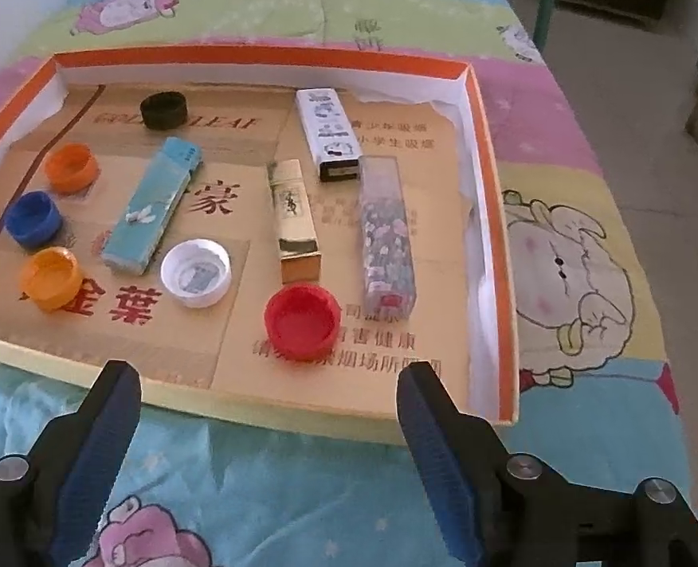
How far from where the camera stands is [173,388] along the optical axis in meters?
0.157

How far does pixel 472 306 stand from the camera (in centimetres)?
21.6

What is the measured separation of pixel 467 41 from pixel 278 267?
0.910 ft

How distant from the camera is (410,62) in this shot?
0.940 ft

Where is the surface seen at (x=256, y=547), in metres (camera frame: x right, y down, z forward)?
(-0.029, 0.094, 0.155)

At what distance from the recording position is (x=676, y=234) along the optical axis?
3.200ft

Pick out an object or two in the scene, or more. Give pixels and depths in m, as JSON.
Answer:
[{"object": "round red plastic cap", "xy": [303, 318], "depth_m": 0.203}]

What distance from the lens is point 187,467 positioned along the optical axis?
168mm

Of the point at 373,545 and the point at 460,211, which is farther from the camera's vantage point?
the point at 460,211

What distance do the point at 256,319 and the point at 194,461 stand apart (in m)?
0.067

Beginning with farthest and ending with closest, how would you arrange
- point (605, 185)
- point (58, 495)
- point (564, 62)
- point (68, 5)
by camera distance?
point (564, 62), point (68, 5), point (605, 185), point (58, 495)

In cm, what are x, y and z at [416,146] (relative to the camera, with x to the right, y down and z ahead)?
(4.0, -7.8, 27.6)

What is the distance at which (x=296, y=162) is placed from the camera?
0.776 feet

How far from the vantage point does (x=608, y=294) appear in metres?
0.226

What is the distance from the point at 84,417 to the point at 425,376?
7.4cm

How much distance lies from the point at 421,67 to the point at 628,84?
149.5 cm

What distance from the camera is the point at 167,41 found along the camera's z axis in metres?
0.356

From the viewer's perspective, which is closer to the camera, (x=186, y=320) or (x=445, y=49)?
(x=186, y=320)
